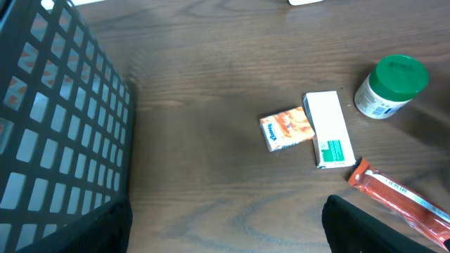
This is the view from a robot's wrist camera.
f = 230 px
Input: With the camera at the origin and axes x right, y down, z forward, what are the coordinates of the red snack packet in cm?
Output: 26.6, 12.1, 30.3
